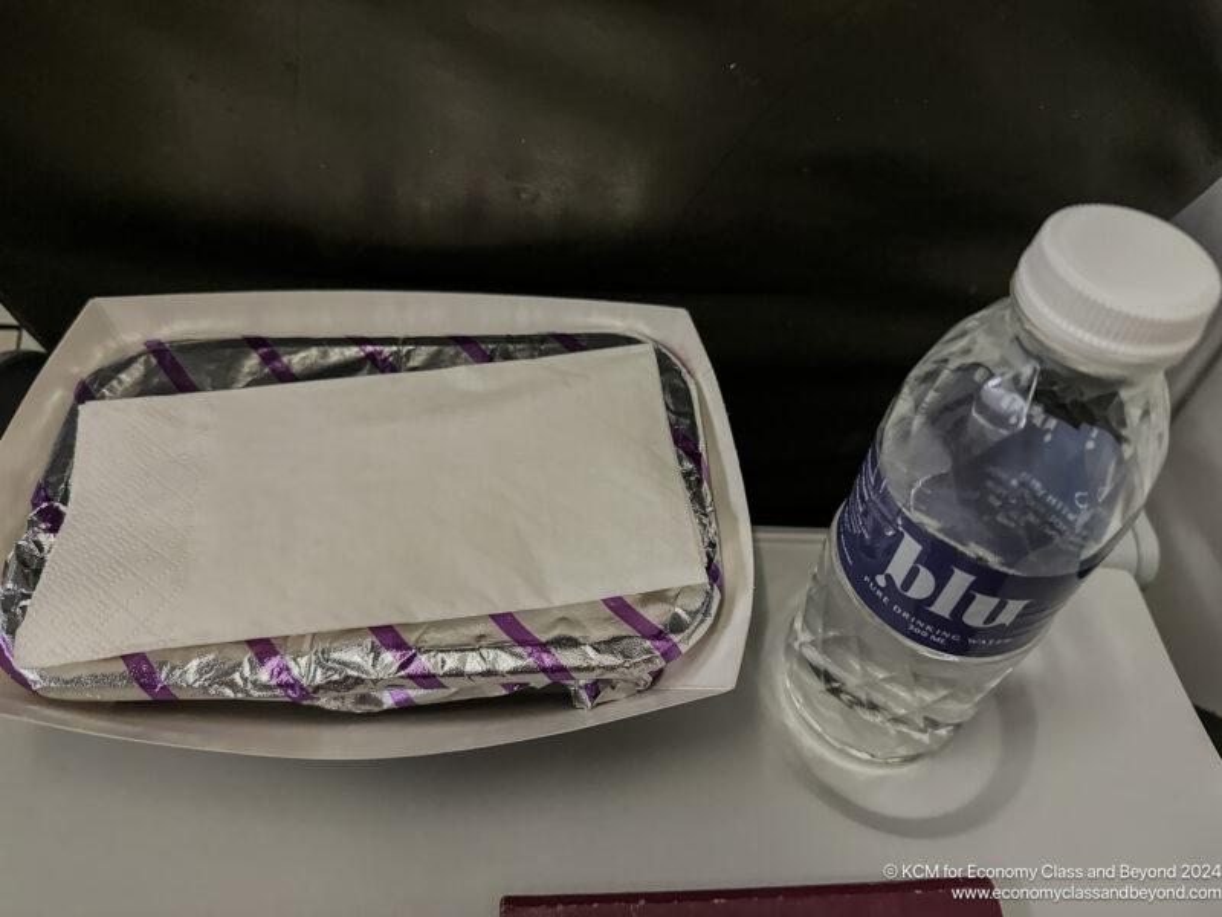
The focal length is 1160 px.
**Give an estimate of the overall length of the bottle neck.**
Somewhere around 33mm.

**please estimate depth for the bottle label**
Looks like 244mm.

**Camera distance of the blu logo?**
Looks like 244mm.

